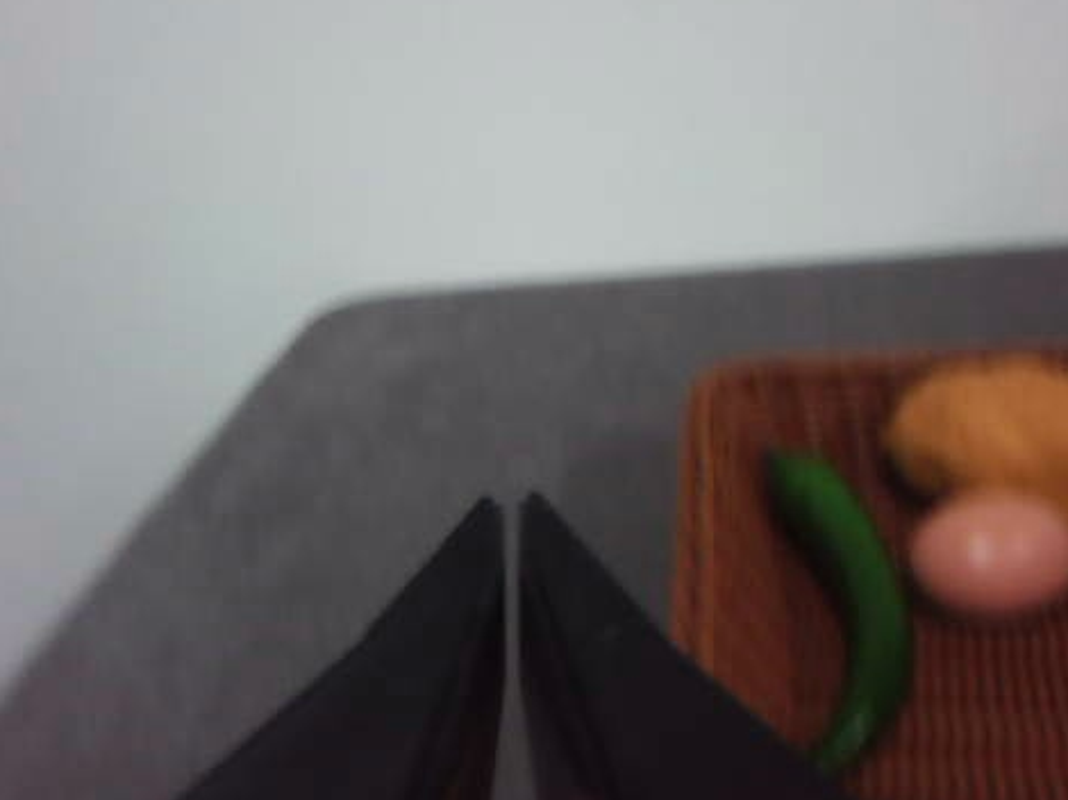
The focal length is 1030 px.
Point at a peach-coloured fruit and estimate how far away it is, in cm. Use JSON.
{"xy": [994, 553], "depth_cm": 35.4}
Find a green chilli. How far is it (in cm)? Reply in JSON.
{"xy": [850, 607], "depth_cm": 35.5}
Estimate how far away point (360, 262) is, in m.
0.787
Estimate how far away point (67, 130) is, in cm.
76.9
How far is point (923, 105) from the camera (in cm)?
70.8
